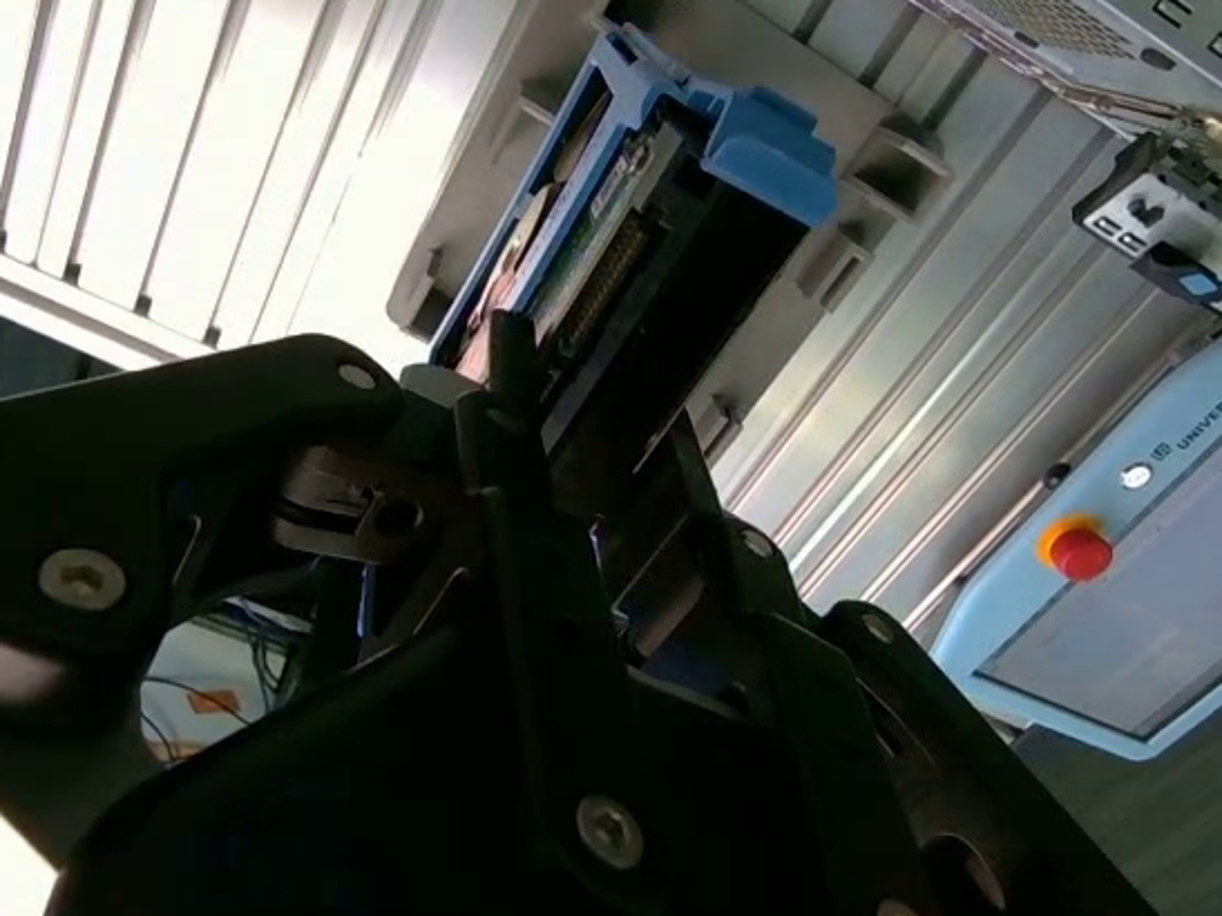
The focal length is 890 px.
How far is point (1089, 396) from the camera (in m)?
0.50
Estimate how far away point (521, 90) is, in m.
0.42
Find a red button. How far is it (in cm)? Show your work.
Position in the image: (1080, 555)
Edges: (1062, 535), (1100, 572)
Span in pixels = sqrt((1100 - 1062)^2 + (572 - 535)^2) = 53 px
True span ≈ 2.9 cm
Distance = focal length * true span / span in pixels = 890 * 2.9 / 53 = 48.7 cm
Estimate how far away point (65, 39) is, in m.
0.42
